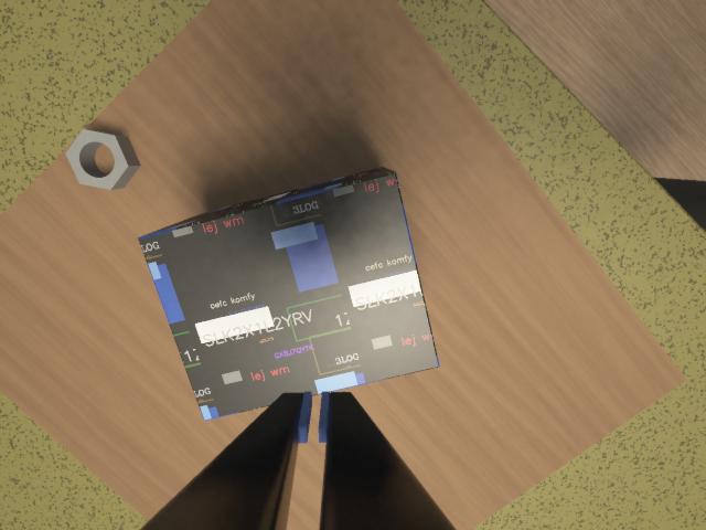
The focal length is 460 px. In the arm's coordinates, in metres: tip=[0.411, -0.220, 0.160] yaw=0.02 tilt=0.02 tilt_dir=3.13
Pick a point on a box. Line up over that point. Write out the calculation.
Box: pixel (293, 293)
Spot straight below the gripper: (329, 315)
Gap right in the picture ≈ -0.016 m
Gap up in the picture ≈ 0.011 m
Picture right, in the arm's axes = (cos(yaw), sin(yaw)) = (cos(0.02), sin(0.02)) = (1.000, 0.020)
Picture up, in the arm's axes = (-sin(yaw), cos(yaw)) = (-0.020, 1.000)
Move = gap right * picture right + gap up * picture up = -0.016 * (1.000, 0.020) + 0.011 * (-0.020, 1.000) = (-0.016, 0.011) m
New position = tip + move = (0.411, -0.220) + (-0.016, 0.011) = (0.395, -0.209) m
Length of the move = sqrt((-0.016)^2 + 0.011^2) = 0.019 m
Lined up already (within 0.02 m)? 0.019 < 0.02, so yes
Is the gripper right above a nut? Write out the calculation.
Nut: pixel (89, 167)
Spot straight below the gripper: (329, 315)
Gap right in the picture ≈ -0.150 m
Gap up in the picture ≈ 0.066 m
Picture right, in the arm's axes = (cos(yaw), sin(yaw)) = (cos(0.02), sin(0.02)) = (1.000, 0.020)
Picture up, in the arm's axes = (-sin(yaw), cos(yaw)) = (-0.020, 1.000)
Move = gap right * picture right + gap up * picture up = -0.150 * (1.000, 0.020) + 0.066 * (-0.020, 1.000) = (-0.151, 0.063) m
New position = tip + move = (0.411, -0.220) + (-0.151, 0.063) = (0.260, -0.157) m
Length of the move = sqrt((-0.151)^2 + 0.063^2) = 0.164 m
Lined up (within 0.02 m)? 0.164 >= 0.02, so no
